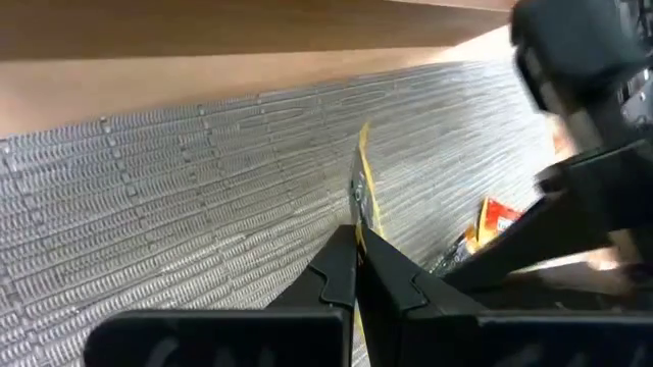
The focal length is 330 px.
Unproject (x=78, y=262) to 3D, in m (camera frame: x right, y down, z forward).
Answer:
(-0.074, 0.023, 0.097)

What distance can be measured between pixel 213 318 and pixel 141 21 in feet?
0.29

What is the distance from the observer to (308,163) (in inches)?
5.79

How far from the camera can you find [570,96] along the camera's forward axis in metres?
0.12

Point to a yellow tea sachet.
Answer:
[362,194]

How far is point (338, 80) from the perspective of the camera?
159 millimetres

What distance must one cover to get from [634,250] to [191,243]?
14.8cm

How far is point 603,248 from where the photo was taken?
0.350 ft

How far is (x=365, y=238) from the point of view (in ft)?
0.31

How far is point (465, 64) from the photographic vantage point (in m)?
0.23

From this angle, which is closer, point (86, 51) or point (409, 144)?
point (86, 51)

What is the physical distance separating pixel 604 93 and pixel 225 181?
0.14 meters

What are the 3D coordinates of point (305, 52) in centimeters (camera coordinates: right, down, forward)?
(-1.1, -6.1, 14.9)

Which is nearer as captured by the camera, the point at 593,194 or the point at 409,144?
the point at 593,194

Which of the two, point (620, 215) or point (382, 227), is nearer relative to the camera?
point (620, 215)

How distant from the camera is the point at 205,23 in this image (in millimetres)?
99

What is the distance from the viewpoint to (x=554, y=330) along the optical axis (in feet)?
0.12

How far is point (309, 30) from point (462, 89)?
5.51 inches
